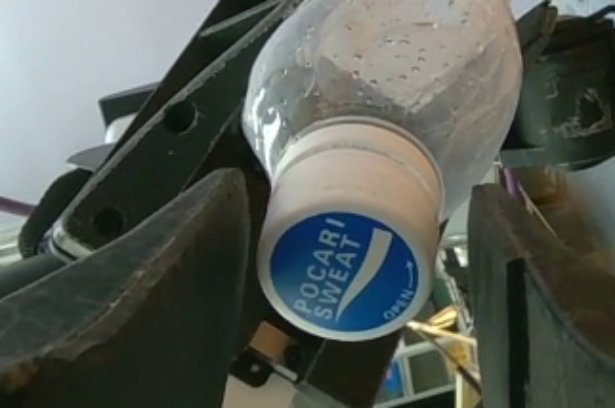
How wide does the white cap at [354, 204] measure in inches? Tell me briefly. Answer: I'd put it at 1.1 in.
